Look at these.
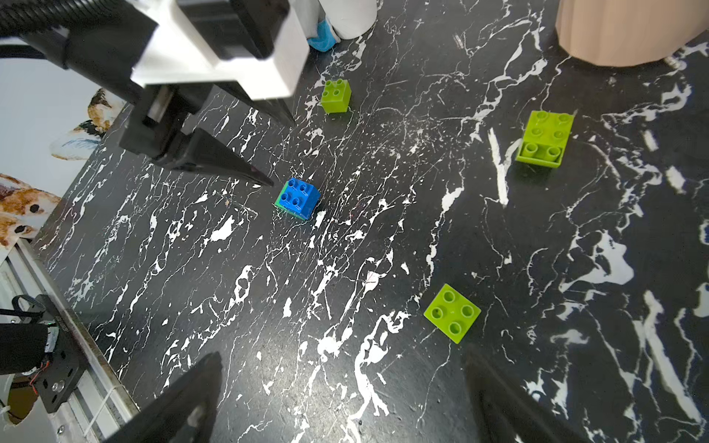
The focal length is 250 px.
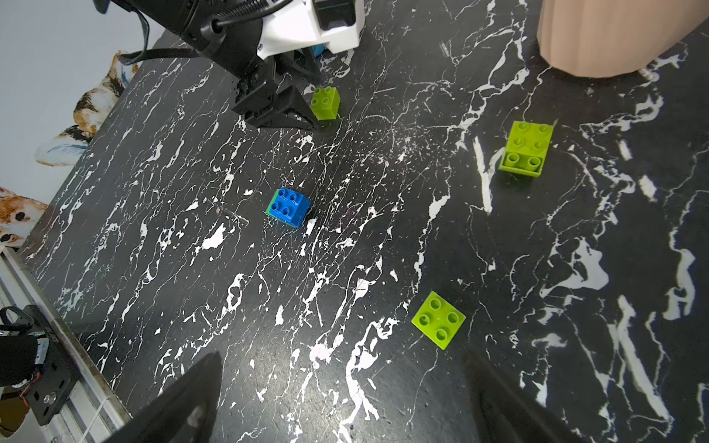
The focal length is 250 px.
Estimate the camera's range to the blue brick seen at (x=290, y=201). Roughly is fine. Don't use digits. Two hundred eighty-seven millimetres
